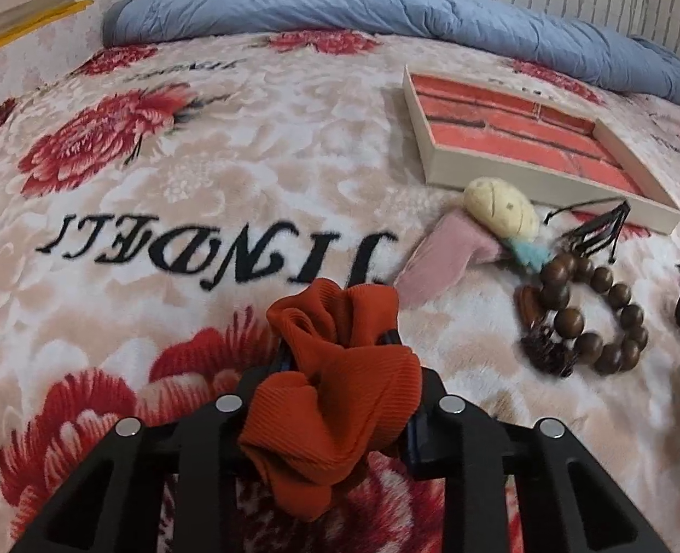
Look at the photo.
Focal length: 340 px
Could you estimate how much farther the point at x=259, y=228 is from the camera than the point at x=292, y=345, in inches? 4.4
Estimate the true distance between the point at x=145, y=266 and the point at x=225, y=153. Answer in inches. 5.3
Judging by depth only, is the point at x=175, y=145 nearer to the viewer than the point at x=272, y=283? no
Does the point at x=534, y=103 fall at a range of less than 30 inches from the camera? yes
